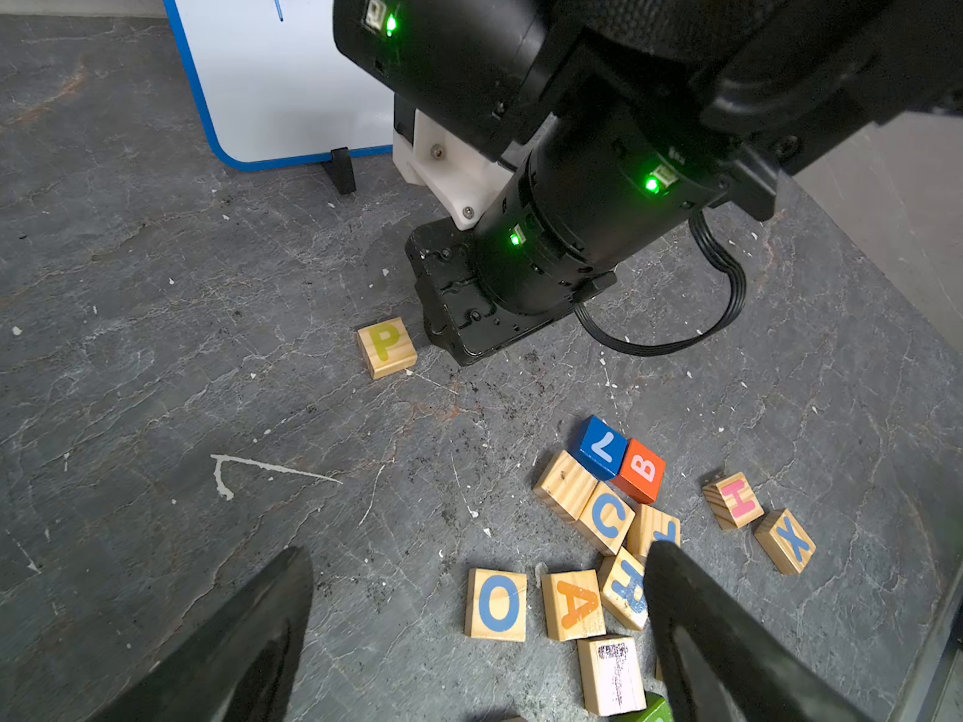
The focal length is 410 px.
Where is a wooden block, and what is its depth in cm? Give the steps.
Position in the image: (390, 352)
Endpoints: (379, 324), (396, 371)
Span in pixels = √((396 - 379)² + (371 - 324)²) = 50 px
Actual span ≈ 3.2 cm
Distance = focal length × actual span / span in pixels = 410 × 3.2 / 50 = 26.2 cm
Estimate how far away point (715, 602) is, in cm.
7.3
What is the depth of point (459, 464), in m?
0.256
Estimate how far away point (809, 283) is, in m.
0.472
